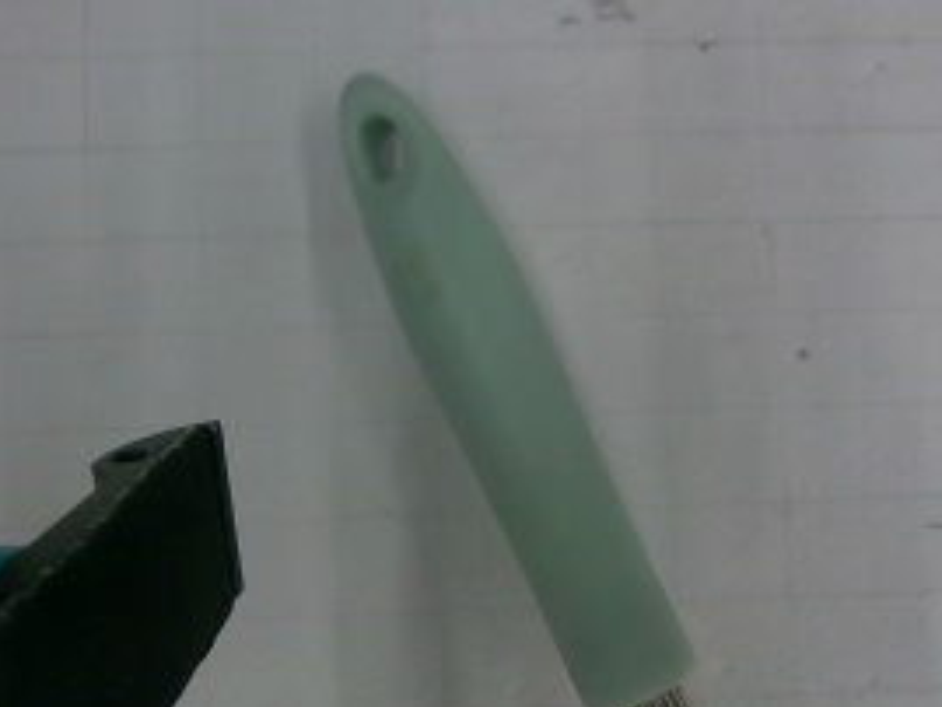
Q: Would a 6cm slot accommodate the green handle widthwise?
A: yes
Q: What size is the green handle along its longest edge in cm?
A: 13.0cm
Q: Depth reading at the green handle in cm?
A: 13.3cm
